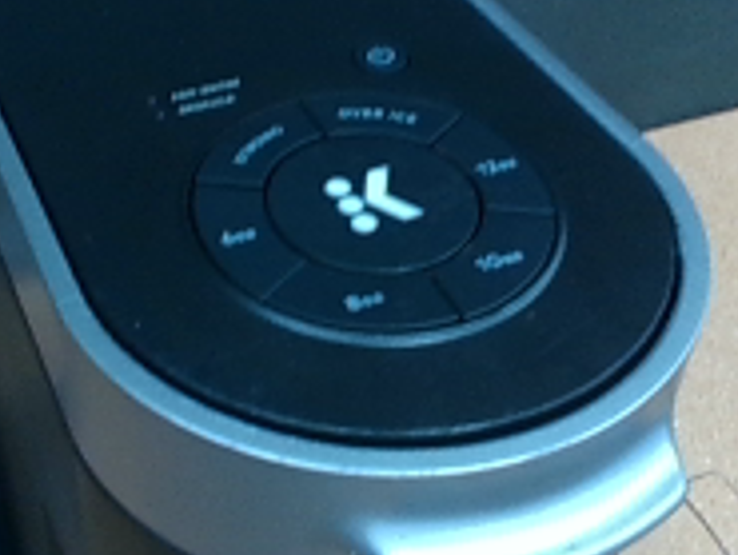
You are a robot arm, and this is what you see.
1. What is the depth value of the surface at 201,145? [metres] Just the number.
0.229
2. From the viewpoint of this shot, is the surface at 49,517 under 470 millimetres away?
yep
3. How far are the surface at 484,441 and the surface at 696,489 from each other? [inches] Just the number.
16.3
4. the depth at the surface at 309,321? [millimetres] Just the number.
197
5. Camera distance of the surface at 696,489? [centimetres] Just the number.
56.9
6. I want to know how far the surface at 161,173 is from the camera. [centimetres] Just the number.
22.2
